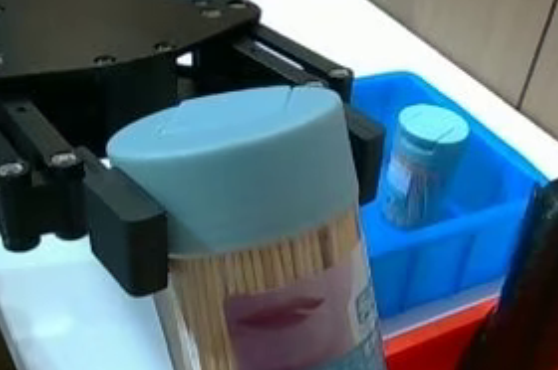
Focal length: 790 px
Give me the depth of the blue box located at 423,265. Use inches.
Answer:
The camera is 19.0 in from the blue box located at 423,265.
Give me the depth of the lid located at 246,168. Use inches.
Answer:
The camera is 5.6 in from the lid located at 246,168.
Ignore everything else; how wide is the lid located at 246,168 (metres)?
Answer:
Close to 0.041 m.
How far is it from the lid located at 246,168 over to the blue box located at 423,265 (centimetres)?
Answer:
It's about 35.3 cm.
